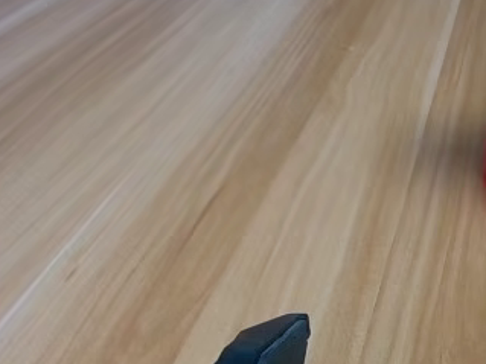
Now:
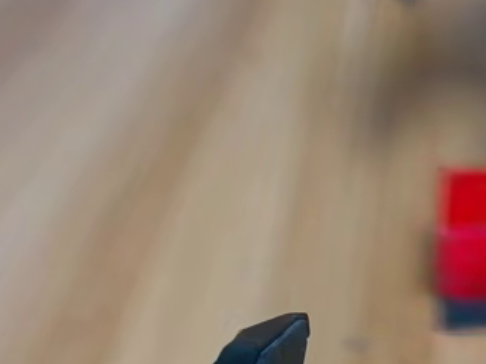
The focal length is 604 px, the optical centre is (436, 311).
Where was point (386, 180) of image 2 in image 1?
[449, 242]
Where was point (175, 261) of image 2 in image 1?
[240, 290]
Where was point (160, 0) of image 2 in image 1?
[251, 38]
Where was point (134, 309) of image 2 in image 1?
[196, 332]
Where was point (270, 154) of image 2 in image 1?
[340, 200]
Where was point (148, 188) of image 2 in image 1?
[221, 215]
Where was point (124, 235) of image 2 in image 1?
[193, 257]
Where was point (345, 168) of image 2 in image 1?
[410, 224]
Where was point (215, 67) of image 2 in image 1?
[296, 109]
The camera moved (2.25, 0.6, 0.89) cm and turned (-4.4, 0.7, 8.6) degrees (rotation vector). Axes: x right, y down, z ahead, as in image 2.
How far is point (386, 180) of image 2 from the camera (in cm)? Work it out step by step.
Same point in image 1: (449, 242)
Lens distortion: small
Corrected for the turn = (449, 242) rotated by (4.4, -0.7, -8.6) degrees = (428, 194)
Shift in x = 428 - 386 = 42 px
Pixels from centre = 428 - 436 = -8 px
Depth = (focal length * move right - pixels from centre * move ahead) / shift = (604 * 2.25 - (-8) * 0.89) / 42 = (1359 - (-7.12)) / 42 = 1366.12 / 42 = 32.5 cm
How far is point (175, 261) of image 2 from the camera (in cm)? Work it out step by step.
Same point in image 1: (240, 290)
Lens distortion: small
Corrected for the turn = (240, 290) rotated by (4.4, -0.7, -8.6) degrees = (227, 274)
Shift in x = 227 - 175 = 52 px
Pixels from centre = 227 - 436 = -209 px
Depth = (focal length * move right - pixels from centre * move ahead) / shift = (604 * 2.25 - (-209) * 0.89) / 52 = (1359 - (-186.01)) / 52 = 1545.01 / 52 = 29.7 cm
